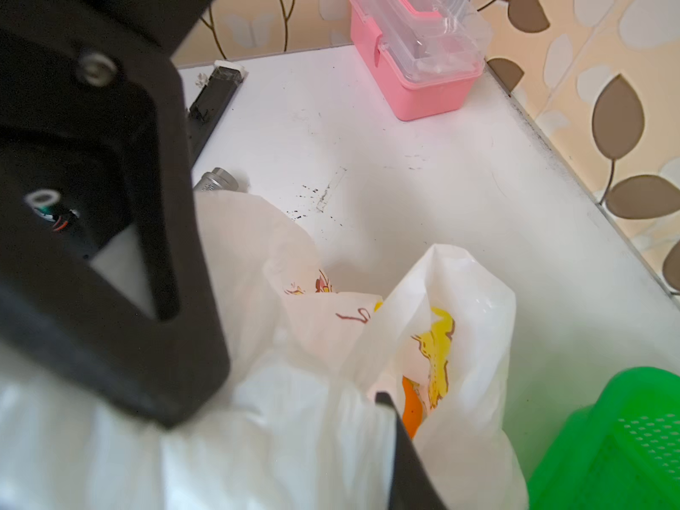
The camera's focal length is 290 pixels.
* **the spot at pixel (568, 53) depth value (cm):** 45
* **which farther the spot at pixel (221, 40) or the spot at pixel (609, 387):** spot at pixel (221, 40)
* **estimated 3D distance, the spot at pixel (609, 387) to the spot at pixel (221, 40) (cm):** 78
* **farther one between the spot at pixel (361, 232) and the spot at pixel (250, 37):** spot at pixel (250, 37)
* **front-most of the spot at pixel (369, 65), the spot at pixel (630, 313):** spot at pixel (630, 313)
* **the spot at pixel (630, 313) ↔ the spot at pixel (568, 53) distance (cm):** 39
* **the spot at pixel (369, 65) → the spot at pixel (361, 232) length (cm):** 34
